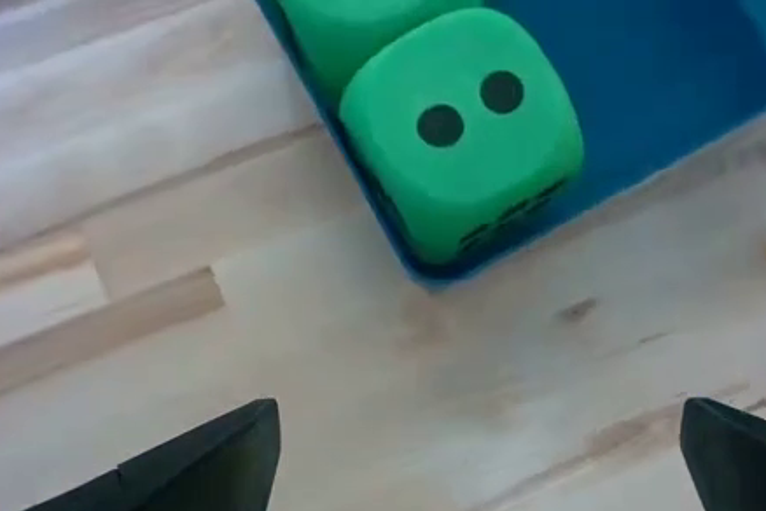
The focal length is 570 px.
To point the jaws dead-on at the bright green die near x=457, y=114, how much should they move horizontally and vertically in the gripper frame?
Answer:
0.002 m to the left / 0.055 m up
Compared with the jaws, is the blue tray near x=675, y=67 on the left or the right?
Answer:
right
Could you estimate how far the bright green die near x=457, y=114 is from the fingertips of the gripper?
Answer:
0.143 m
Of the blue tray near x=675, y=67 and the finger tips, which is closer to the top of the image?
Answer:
the blue tray near x=675, y=67
